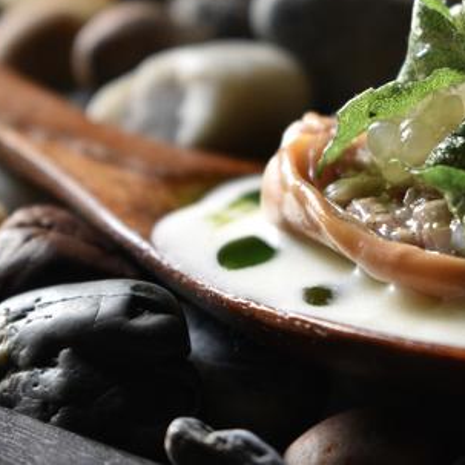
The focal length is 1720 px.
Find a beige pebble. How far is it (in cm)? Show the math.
Position in the image: (209, 97)
Edges: (88, 105), (310, 92)
Span in the image = √((310 - 88)² + (105 - 92)²) = 222 px
Real span ≈ 3.2 cm
Depth = focal length × real span / span in the image = 1720 × 3.2 / 222 = 24.8 cm
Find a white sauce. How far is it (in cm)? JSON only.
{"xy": [405, 306], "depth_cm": 16.8}
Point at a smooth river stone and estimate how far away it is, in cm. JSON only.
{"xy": [91, 361], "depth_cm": 17.2}
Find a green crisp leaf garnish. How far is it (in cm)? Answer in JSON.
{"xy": [464, 57], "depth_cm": 17.4}
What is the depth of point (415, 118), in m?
0.174
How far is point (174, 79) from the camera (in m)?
0.252
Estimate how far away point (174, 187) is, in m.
0.211
